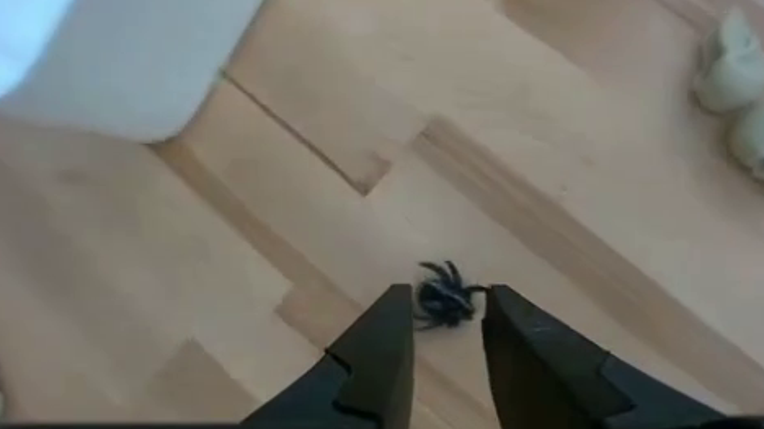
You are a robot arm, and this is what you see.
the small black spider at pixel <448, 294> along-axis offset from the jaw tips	8 centimeters
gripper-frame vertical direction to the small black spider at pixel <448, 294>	down
